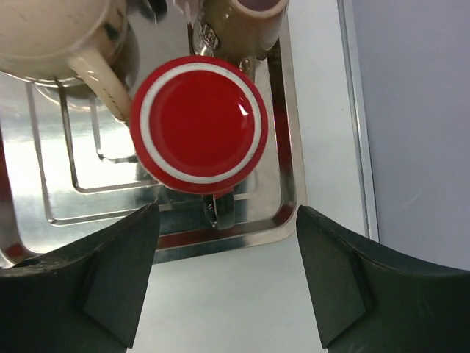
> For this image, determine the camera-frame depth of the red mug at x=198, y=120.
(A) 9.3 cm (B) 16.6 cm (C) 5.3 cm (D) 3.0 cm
B
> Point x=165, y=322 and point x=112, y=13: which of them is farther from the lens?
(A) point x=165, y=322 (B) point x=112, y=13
A
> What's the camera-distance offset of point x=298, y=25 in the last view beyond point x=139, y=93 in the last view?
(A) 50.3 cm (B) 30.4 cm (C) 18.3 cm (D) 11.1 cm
D
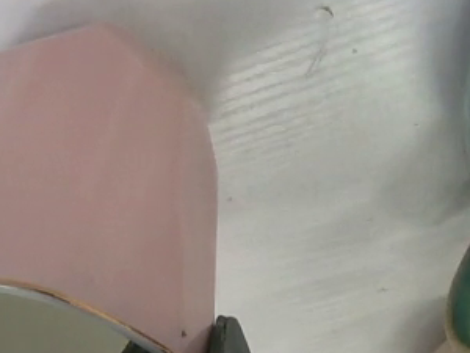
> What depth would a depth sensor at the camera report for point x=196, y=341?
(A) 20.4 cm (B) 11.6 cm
B
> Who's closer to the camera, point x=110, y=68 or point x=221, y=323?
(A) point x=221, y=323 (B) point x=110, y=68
A
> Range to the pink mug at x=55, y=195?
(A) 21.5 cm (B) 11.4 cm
B
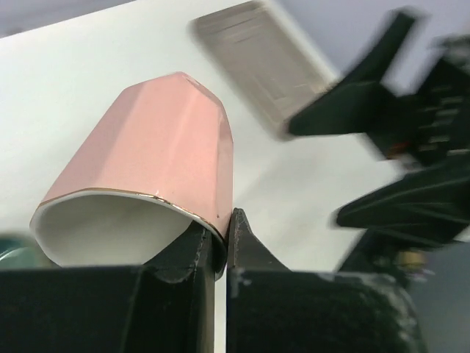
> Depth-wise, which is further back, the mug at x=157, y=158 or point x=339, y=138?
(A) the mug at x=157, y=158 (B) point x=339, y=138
B
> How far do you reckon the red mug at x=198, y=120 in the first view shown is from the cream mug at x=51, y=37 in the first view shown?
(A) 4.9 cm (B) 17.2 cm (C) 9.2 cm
C
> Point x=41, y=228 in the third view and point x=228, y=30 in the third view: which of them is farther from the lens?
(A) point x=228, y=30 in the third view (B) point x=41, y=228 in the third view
A
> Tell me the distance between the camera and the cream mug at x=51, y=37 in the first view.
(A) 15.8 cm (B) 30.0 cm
A
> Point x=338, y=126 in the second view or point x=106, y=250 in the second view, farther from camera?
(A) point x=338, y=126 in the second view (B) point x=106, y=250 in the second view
A
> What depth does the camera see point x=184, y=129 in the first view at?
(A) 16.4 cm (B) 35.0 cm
A
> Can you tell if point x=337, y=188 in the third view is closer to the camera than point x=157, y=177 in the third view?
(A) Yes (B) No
B
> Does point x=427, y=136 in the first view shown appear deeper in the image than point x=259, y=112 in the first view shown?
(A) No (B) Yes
B
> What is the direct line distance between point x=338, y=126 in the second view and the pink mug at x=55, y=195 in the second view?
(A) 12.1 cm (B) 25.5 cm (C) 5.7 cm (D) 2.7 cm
A
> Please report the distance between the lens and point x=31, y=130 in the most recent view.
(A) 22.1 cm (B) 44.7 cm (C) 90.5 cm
B
